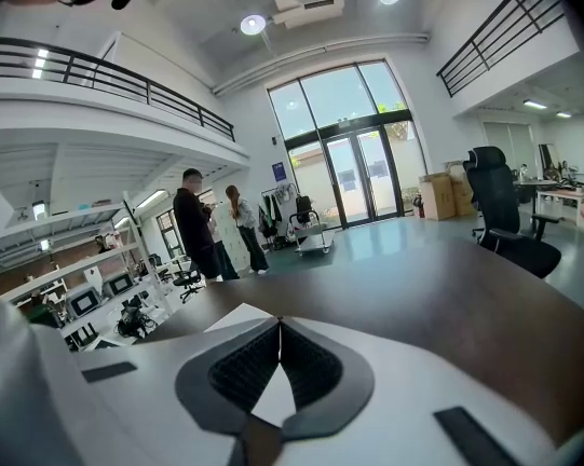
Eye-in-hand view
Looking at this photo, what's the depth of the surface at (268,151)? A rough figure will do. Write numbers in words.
three hundred ninety-one centimetres
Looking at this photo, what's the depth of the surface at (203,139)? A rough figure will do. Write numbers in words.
two hundred forty-two centimetres
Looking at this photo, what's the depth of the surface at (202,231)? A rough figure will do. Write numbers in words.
one hundred sixty-three centimetres
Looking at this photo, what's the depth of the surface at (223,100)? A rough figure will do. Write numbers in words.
three hundred seventy-five centimetres
